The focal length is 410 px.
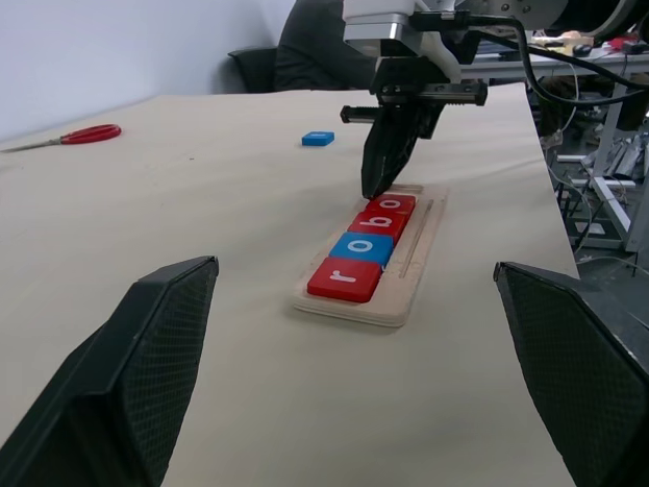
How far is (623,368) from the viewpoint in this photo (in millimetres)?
60

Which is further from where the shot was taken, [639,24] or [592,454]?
[639,24]

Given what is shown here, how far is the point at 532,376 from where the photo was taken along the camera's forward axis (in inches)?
3.34

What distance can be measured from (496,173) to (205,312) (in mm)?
306

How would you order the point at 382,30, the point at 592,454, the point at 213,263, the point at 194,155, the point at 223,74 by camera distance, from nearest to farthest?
the point at 592,454 < the point at 213,263 < the point at 382,30 < the point at 194,155 < the point at 223,74

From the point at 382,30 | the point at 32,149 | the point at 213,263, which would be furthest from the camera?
the point at 32,149

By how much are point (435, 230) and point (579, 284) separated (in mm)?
184

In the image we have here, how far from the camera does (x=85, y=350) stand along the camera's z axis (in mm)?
63

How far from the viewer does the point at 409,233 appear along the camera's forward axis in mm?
253

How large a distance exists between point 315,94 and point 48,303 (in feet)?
1.921

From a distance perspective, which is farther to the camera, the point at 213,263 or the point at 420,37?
the point at 420,37

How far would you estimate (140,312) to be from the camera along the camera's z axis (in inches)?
2.68

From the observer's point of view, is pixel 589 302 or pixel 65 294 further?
pixel 65 294

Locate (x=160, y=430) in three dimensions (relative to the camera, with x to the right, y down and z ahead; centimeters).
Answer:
(-2.8, 3.2, 6.9)

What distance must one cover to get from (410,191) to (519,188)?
8.5 centimetres

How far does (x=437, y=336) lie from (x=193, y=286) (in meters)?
0.128

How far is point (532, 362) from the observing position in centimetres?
8.5

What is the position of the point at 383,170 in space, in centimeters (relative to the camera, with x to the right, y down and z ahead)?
(4.2, -5.2, 29.3)

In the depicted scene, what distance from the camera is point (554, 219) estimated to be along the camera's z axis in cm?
26.9

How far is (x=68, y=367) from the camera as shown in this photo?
6.0 cm

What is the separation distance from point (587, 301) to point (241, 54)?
3.522 feet

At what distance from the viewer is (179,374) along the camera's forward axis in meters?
0.076

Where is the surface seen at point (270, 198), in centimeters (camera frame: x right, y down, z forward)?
(-4.4, -3.6, 33.2)
